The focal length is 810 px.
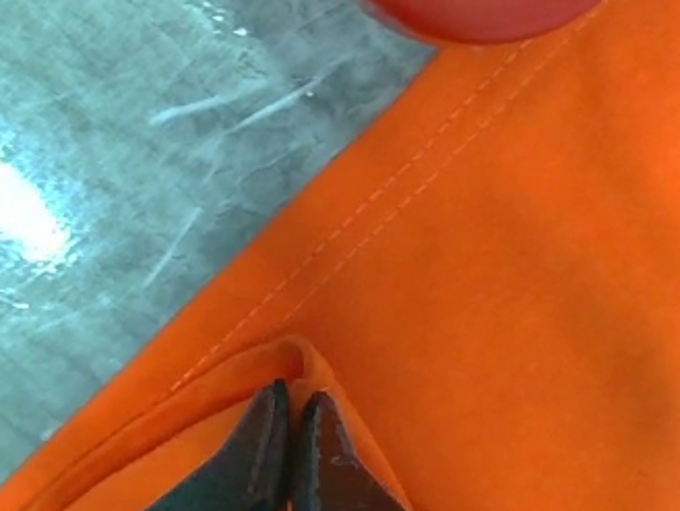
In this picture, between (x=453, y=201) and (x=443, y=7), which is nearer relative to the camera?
(x=443, y=7)

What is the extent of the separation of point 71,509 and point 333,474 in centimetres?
9.8

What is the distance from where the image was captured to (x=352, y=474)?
0.329 feet

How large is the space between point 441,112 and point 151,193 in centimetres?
6.1

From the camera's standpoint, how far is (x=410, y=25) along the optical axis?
0.092m

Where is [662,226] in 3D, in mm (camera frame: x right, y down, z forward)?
(72, -6, 182)

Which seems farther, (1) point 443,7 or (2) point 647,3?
(2) point 647,3

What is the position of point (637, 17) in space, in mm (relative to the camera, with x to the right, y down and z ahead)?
(61, -49, 170)

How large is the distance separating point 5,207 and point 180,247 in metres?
0.036

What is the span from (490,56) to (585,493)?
0.348ft

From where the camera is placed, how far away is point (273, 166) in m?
0.168

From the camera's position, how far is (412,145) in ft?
0.558

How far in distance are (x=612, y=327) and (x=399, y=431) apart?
0.054 meters

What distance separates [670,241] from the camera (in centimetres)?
18.3

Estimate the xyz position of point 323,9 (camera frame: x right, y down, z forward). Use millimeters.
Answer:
(-3, -48, 163)

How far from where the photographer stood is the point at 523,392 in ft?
0.609

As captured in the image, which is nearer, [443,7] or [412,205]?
[443,7]

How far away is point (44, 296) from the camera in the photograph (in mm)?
167

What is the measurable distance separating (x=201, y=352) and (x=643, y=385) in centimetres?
10.4

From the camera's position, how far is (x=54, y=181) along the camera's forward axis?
0.163m

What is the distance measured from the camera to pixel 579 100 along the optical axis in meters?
0.172
